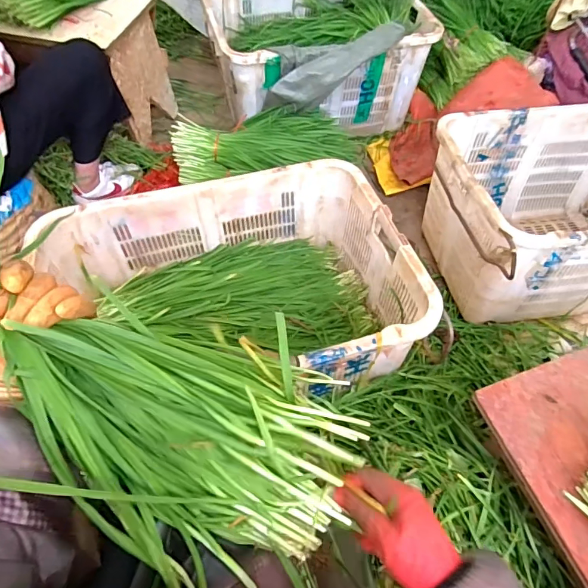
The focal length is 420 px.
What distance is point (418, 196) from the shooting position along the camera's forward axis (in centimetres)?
140.7

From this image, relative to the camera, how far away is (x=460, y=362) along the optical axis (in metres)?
0.972

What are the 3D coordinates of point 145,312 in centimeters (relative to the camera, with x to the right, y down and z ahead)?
(-30.3, 3.8, 86.7)

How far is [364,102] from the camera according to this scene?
4.639 feet

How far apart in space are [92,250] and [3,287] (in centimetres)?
59.2

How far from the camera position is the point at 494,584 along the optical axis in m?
0.310

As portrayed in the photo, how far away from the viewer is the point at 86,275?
0.924 metres

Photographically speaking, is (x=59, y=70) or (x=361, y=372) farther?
(x=59, y=70)

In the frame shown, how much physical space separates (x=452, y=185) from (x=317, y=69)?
0.508 meters

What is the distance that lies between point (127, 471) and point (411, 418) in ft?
1.624

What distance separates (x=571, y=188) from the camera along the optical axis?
1343 mm

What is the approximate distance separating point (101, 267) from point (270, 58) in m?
0.740

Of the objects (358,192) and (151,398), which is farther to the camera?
(358,192)

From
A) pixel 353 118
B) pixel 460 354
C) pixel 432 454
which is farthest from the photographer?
pixel 353 118

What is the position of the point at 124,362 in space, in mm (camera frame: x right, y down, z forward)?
(-137, 56, 346)

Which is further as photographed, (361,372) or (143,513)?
(361,372)

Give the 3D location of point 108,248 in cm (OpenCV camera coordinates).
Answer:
(-39.4, -9.6, 90.2)

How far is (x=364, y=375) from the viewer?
2.503 feet

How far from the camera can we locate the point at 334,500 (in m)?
0.389

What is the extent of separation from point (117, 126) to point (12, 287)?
1.087 meters

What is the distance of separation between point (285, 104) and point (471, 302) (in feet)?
2.542

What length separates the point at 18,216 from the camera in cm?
103.5

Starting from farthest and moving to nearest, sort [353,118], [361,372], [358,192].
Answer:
1. [353,118]
2. [358,192]
3. [361,372]
